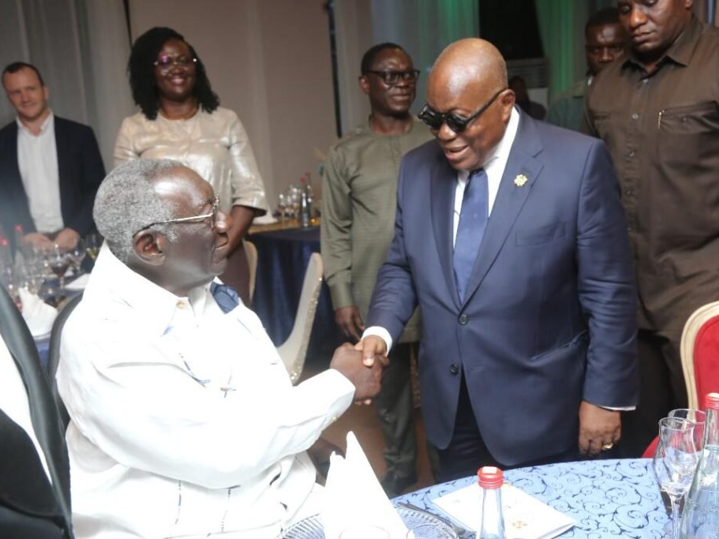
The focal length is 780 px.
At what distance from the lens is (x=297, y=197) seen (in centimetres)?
578

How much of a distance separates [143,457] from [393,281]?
1.02 m

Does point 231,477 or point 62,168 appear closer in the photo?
point 231,477

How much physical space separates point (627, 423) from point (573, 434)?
74cm

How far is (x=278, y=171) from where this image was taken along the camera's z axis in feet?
24.6

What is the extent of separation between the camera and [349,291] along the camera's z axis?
337 centimetres

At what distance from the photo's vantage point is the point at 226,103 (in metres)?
7.10

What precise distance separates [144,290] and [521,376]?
1.03 m

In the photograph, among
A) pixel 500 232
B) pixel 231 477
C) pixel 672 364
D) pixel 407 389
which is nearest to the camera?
pixel 231 477

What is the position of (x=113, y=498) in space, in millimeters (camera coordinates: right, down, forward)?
(-515, 478, 1636)

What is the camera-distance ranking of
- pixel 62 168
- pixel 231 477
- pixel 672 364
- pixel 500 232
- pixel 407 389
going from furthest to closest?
pixel 62 168
pixel 407 389
pixel 672 364
pixel 500 232
pixel 231 477

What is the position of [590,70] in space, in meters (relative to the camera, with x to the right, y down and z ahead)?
(1.18, -1.02, 4.02)

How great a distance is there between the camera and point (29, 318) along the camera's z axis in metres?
2.88

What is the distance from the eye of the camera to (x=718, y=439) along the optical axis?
1214 millimetres

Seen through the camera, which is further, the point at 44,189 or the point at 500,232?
the point at 44,189

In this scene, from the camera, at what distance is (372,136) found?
3402 millimetres

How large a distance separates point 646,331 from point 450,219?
35.6 inches

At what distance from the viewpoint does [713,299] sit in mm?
2444

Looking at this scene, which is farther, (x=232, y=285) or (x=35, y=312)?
(x=232, y=285)

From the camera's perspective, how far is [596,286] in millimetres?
2070

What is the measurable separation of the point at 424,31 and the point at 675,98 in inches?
253

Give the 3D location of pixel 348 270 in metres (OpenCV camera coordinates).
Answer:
(-0.05, 0.00, 3.40)

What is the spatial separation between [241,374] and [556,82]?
26.4 feet
